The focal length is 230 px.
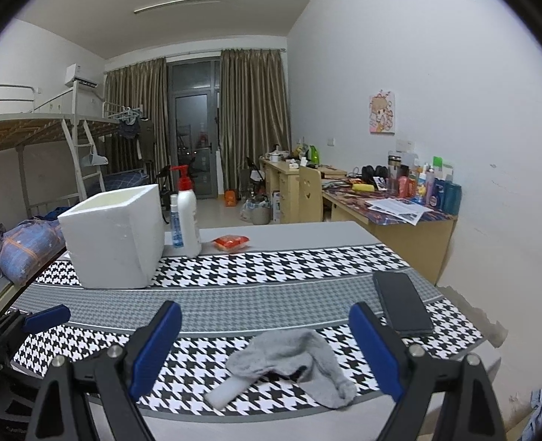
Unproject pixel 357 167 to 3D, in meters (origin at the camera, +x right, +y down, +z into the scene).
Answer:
(0.733, -0.457, 1.805)

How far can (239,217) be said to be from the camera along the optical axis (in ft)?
10.094

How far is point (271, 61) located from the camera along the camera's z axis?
333.5 cm

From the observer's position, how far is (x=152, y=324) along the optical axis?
0.084 metres

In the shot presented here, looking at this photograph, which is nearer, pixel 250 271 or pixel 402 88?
pixel 250 271

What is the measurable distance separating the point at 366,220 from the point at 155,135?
379.3cm

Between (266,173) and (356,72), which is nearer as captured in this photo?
(356,72)

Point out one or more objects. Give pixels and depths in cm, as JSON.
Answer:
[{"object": "white cylinder", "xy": [227, 390], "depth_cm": 18.4}, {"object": "grey sock", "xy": [294, 363], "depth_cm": 20.9}]

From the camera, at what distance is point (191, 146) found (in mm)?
3767

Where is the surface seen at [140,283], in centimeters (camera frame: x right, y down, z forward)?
(-23.9, 11.1, 35.9)

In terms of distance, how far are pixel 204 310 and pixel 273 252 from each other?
223mm

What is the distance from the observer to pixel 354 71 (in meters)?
1.557

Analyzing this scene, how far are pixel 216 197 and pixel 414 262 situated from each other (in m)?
3.694

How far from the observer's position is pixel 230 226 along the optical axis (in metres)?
2.776

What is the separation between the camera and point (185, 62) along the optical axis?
10.391 ft

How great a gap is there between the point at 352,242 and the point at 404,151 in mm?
1029

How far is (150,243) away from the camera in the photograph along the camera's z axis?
41.0 centimetres
